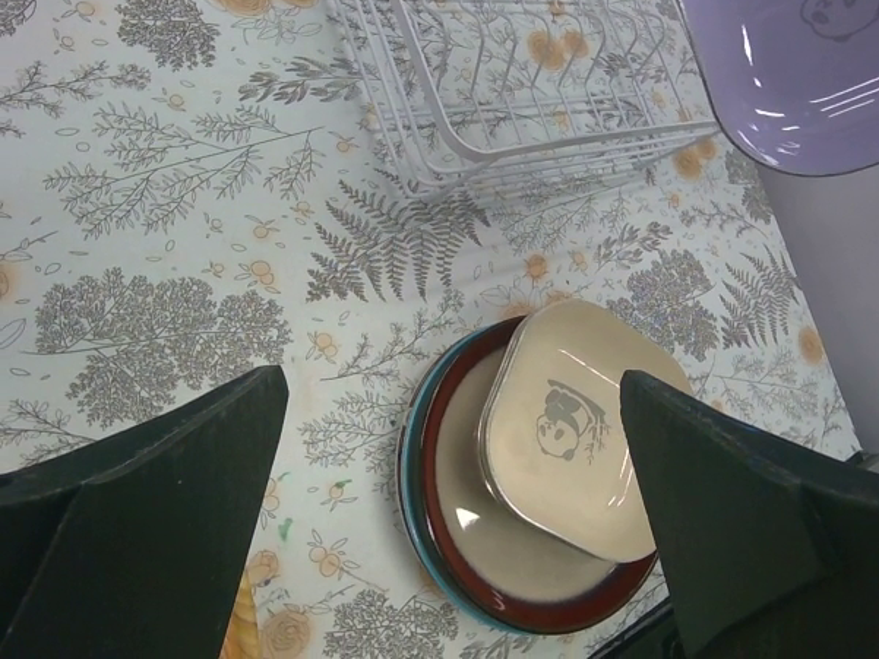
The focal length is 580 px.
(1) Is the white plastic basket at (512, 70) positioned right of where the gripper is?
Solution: yes
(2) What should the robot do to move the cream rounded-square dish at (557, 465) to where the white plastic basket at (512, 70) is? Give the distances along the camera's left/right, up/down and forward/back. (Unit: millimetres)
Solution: left: 17; up: 308; forward: 121
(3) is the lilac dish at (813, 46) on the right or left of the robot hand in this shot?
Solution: right
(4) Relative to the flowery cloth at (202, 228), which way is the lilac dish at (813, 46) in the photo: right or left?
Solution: right
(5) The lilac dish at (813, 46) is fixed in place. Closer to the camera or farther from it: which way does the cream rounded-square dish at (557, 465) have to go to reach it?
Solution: closer
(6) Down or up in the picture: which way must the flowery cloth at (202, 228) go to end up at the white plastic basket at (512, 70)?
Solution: up
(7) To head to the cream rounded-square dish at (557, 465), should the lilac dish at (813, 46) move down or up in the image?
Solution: down
